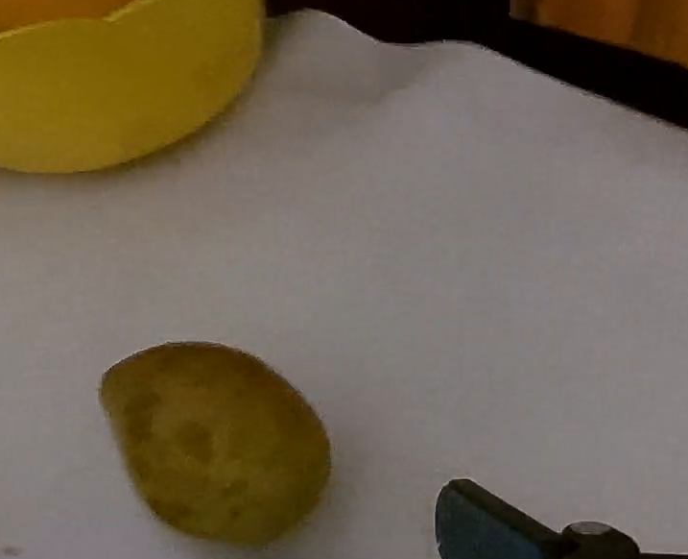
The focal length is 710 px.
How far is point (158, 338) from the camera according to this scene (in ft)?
0.827

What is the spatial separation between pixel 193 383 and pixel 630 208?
0.200 metres

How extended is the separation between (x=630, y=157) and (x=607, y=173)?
19 mm

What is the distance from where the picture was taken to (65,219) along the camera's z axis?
301 mm

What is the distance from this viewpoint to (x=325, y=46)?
37.7 cm

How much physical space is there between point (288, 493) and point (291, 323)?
8.8 cm

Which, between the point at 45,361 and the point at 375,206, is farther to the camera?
the point at 375,206

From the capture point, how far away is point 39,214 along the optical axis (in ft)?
0.995

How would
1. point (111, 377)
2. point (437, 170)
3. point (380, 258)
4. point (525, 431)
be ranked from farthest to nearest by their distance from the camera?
1. point (437, 170)
2. point (380, 258)
3. point (525, 431)
4. point (111, 377)

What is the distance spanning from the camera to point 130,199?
30.5cm

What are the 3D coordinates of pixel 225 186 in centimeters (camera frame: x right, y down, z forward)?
(-5.1, -4.0, 30.6)

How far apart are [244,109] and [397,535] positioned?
8.77 inches

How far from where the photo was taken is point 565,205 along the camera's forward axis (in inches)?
11.34

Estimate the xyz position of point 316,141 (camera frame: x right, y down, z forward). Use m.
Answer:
(-0.012, -0.062, 0.323)

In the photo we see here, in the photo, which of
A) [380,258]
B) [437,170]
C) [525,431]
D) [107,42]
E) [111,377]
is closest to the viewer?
[111,377]

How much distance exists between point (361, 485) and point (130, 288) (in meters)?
0.122

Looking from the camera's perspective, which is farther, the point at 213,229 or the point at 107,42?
the point at 213,229

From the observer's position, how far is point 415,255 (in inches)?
10.75

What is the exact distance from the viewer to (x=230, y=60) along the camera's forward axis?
29.9 centimetres

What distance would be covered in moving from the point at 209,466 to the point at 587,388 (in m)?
0.130

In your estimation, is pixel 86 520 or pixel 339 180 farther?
pixel 339 180

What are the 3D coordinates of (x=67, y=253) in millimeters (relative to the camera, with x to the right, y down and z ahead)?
(-115, -12, 285)

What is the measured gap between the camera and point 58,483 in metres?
0.213
